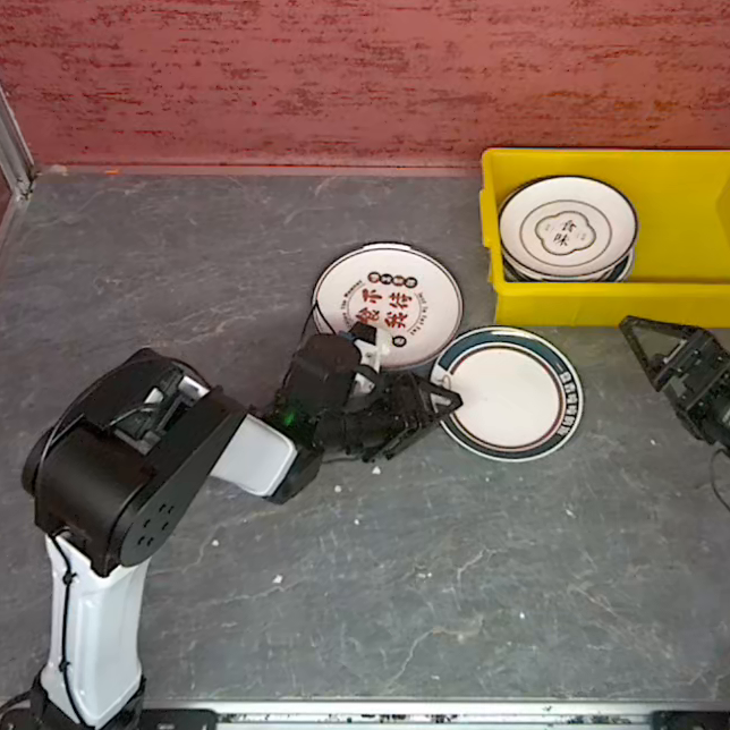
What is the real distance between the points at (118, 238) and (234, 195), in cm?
17.6
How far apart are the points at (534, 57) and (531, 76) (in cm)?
3.7
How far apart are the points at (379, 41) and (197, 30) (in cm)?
24.0
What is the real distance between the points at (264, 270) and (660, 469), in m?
0.562
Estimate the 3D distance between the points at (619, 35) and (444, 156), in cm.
31.5
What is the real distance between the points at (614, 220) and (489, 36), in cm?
29.7
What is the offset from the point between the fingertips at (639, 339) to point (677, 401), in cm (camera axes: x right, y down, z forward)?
0.1, 4.3, -9.9
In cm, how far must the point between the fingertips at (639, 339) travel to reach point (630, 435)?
21.6
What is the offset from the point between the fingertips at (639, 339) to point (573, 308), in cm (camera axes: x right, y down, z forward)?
-1.1, -1.4, 22.9
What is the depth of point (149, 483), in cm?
52.1
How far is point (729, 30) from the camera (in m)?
1.091
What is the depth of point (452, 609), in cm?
84.3
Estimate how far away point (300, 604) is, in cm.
84.5
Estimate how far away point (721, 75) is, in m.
1.145
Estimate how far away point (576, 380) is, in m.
1.002
